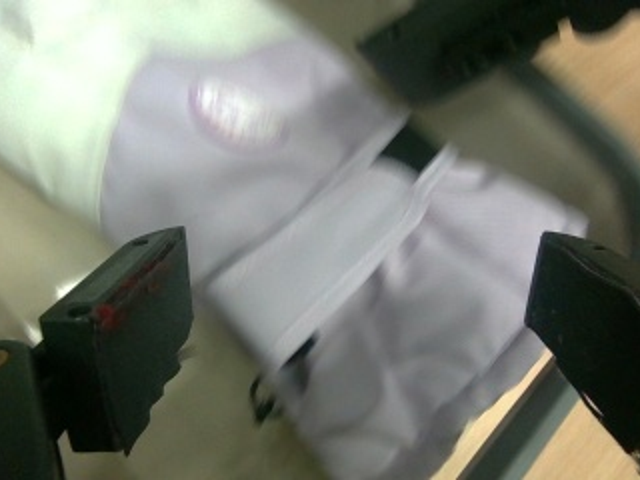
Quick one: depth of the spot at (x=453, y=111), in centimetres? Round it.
Roughly 17 centimetres from the viewpoint.
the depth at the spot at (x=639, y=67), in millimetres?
Estimated at 283 millimetres.
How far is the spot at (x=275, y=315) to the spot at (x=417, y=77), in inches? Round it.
They're about 3 inches apart.
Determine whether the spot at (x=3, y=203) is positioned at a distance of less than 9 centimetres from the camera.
No
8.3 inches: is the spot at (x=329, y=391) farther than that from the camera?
No
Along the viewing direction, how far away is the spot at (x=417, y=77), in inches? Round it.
Somewhere near 4 inches.
